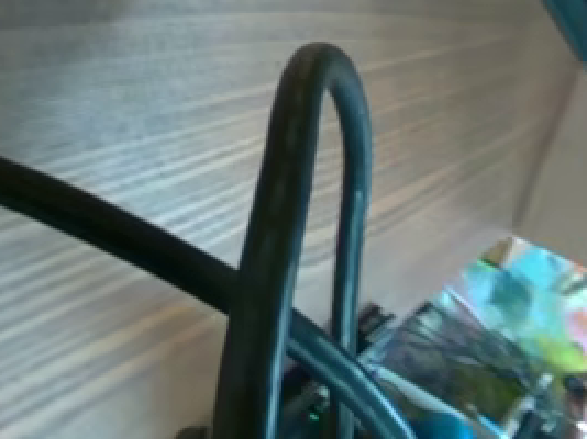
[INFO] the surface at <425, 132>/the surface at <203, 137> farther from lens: the surface at <425, 132>
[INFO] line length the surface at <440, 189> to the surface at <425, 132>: 98 millimetres
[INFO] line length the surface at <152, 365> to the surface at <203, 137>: 122 millimetres
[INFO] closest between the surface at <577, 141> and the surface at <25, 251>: the surface at <25, 251>
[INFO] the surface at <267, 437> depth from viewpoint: 71 millimetres
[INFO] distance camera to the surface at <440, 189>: 602 millimetres
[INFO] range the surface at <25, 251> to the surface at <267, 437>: 199 millimetres
